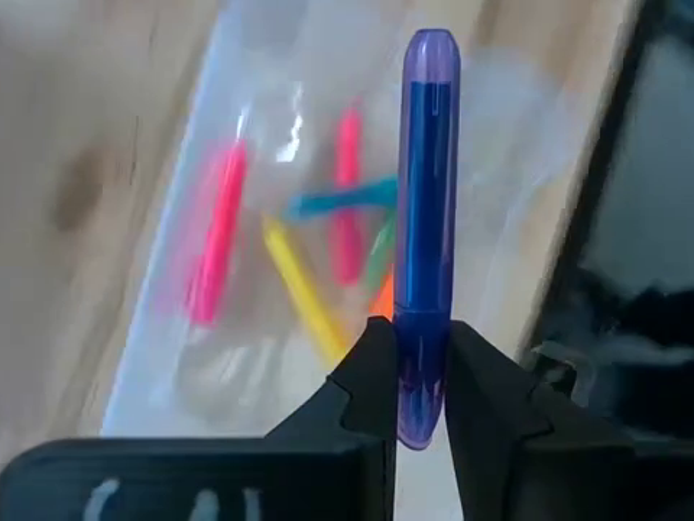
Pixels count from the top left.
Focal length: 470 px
**Question:** What depth does the camera see the purple marker at pixel 424,217 at? (Unit: meters) No need to be exact.
**Answer:** about 0.09 m

**Question:** What depth does the camera see pixel 411,164 at? (Unit: meters) No need to be exact.
**Answer:** about 0.09 m

**Question:** What depth does the camera see pixel 515,481 at? (Unit: meters) No need to be exact.
**Answer:** about 0.06 m

